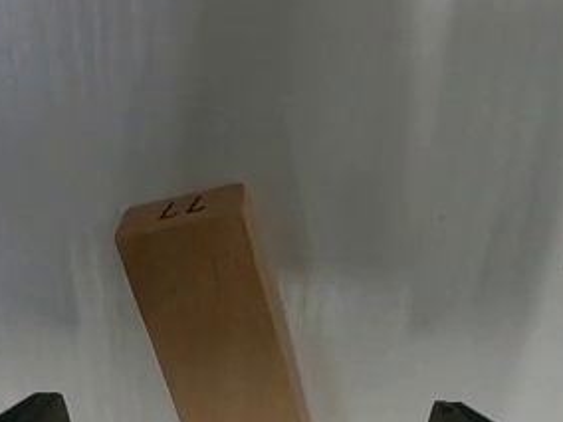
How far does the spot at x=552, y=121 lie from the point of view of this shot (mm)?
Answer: about 147 mm
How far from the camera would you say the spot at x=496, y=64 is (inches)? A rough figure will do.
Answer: about 6 in
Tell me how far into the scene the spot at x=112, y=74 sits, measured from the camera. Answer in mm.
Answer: about 141 mm
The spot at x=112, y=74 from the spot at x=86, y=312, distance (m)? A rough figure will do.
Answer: about 0.05 m
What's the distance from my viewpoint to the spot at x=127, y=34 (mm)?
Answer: about 138 mm
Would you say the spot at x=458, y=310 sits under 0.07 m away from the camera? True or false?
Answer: false
